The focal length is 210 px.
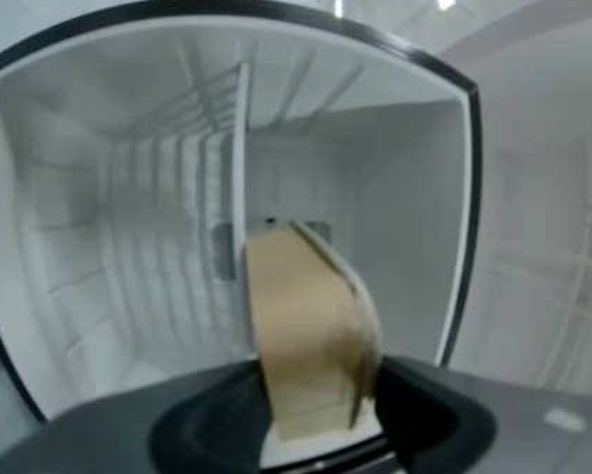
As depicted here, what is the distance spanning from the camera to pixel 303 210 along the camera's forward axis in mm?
330

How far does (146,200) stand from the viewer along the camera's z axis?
0.28m

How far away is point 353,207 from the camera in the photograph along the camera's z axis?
335mm

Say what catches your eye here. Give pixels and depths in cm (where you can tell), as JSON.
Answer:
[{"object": "wire shelf", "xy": [175, 199]}, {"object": "container", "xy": [307, 346], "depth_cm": 7.3}]

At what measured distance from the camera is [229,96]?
0.610 feet

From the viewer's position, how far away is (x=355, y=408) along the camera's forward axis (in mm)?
79

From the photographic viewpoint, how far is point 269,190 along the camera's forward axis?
31.5 centimetres

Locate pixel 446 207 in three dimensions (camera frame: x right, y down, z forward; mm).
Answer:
(144, -31, 175)

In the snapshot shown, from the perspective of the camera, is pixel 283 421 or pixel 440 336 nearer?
pixel 283 421

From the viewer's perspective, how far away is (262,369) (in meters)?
0.07

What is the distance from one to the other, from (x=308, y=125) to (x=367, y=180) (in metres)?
0.11

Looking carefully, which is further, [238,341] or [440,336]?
[238,341]

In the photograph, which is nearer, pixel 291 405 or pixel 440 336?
pixel 291 405

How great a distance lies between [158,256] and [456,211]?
38.2 centimetres

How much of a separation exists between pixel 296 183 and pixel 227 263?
0.525ft

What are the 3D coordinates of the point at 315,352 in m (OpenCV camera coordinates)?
(0.007, 0.044, 0.073)

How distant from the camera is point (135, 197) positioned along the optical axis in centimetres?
27.5

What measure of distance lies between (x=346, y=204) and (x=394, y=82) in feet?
0.69
